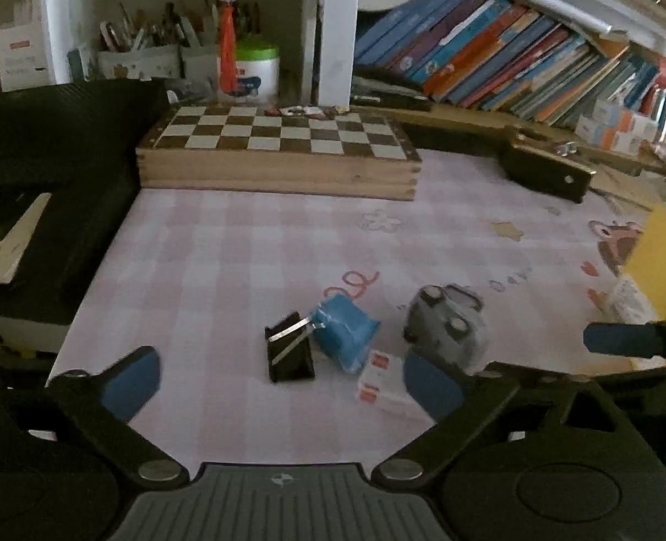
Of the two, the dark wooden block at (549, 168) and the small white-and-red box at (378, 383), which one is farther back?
dark wooden block
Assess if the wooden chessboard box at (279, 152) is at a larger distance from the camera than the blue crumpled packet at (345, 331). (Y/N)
Y
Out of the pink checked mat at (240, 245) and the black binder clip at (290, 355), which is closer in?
black binder clip
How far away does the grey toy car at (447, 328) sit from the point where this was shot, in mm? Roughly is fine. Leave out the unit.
242
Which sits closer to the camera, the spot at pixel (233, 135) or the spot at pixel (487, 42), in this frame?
spot at pixel (233, 135)
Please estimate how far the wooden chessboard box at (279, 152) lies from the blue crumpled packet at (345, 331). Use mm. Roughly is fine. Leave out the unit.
202
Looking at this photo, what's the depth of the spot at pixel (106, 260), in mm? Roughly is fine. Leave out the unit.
301
